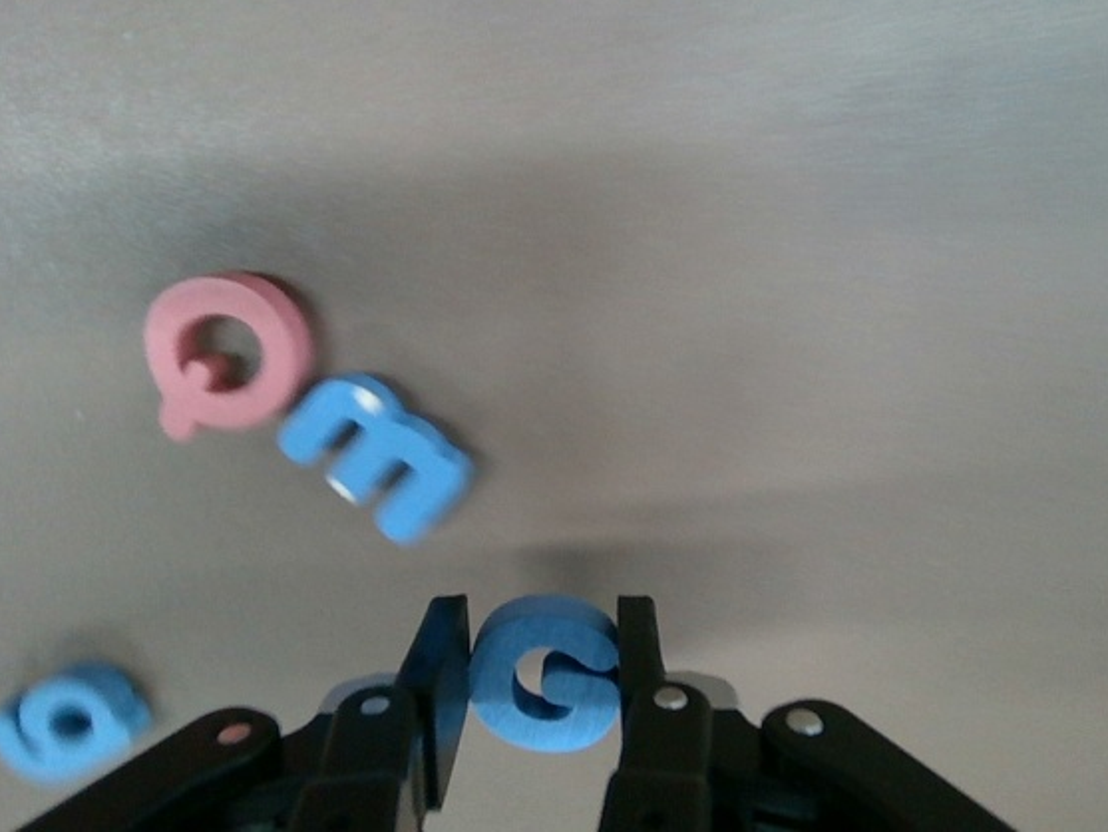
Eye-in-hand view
<question>Which side of the image would the blue foam letter at pixel [394, 442] move toward on its way to the pink letter at pixel [199, 395], the left or the right?</question>
<answer>Left</answer>
<question>Is the pink letter at pixel [199, 395] narrow enough for the fingers, given they open to 2 cm? (yes/no)</question>
<answer>No</answer>
